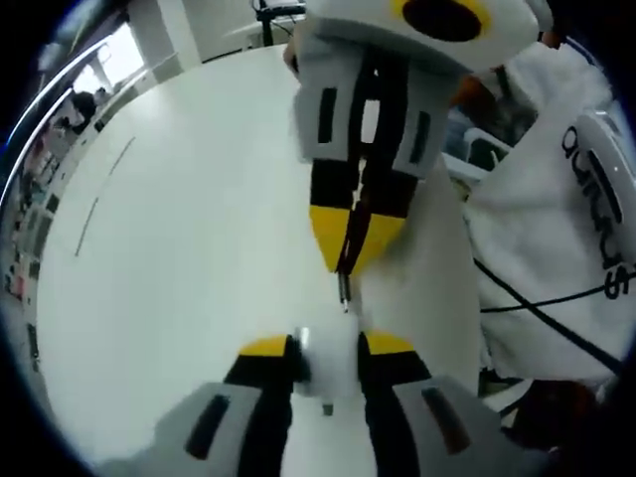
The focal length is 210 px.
depth to the surface at (199, 195) - 0.187 m.
depth to the surface at (267, 314) - 0.138 m.
distance from camera to the surface at (215, 89) - 0.310 m.
Euclidean the surface at (161, 155)–the surface at (307, 234) - 0.273 m.
deeper object, the surface at (307, 234) vs the surface at (487, 347) - The surface at (487, 347).
the surface at (161, 155) depth estimate - 0.230 m.
distance the surface at (267, 314) to the surface at (215, 89) - 0.441 m.
